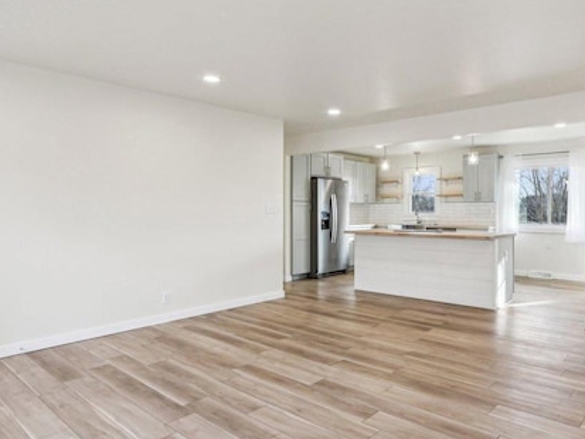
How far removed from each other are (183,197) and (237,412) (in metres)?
2.88

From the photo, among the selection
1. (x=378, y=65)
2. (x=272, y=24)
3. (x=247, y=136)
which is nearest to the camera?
(x=272, y=24)

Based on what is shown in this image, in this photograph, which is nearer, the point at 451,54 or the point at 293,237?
the point at 451,54

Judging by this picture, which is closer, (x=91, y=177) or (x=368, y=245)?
(x=91, y=177)

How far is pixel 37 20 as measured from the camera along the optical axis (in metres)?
2.99

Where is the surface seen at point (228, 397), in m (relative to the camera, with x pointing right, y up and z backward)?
(-0.40, -1.16, -2.87)

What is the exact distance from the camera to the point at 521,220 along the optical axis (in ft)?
25.8

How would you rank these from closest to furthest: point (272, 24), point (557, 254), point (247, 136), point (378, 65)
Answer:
point (272, 24), point (378, 65), point (247, 136), point (557, 254)

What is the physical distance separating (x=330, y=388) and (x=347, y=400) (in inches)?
8.1

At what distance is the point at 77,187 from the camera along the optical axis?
4.22 meters

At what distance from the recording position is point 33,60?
3.77 meters

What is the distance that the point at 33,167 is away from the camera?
156 inches

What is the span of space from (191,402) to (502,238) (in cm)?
431

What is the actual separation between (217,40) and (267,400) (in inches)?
101

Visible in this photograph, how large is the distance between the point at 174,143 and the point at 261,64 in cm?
165

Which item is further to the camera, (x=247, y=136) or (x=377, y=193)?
(x=377, y=193)

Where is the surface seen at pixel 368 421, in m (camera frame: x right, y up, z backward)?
(0.45, -1.16, -2.47)

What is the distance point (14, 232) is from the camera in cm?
390

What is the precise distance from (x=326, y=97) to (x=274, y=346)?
8.80ft

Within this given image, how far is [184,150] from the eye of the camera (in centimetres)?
499

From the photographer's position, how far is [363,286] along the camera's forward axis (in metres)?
6.49

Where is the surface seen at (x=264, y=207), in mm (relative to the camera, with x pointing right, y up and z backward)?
(-363, 167, -5866)

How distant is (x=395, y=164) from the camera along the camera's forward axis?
9464mm
